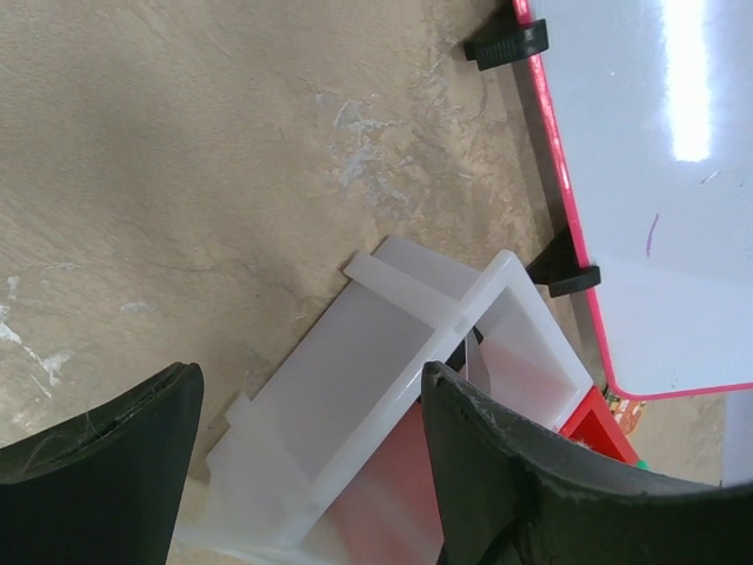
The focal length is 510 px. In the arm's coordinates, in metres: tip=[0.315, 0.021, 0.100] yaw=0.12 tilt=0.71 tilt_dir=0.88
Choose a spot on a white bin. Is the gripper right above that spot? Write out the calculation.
White bin: at (347, 341)
Spot straight below the gripper: (208, 282)
Offset right in the image: about 0.051 m
Offset up in the image: about -0.027 m
Image right, in the arm's axes = (cos(yaw), sin(yaw)) = (cos(0.12), sin(0.12)) = (0.993, 0.120)
Image up, in the arm's axes = (-sin(yaw), cos(yaw)) = (-0.120, 0.993)
Move = offset right * image right + offset up * image up = 0.051 * (0.993, 0.120) + (-0.027) * (-0.120, 0.993) = (0.054, -0.021) m
Goal = tip + move = (0.315, 0.021) + (0.054, -0.021) = (0.369, 0.000) m
Distance to move = sqrt(0.054^2 + (-0.021)^2) = 0.058 m
Lined up (within 0.02 m)? 0.058 >= 0.02, so no
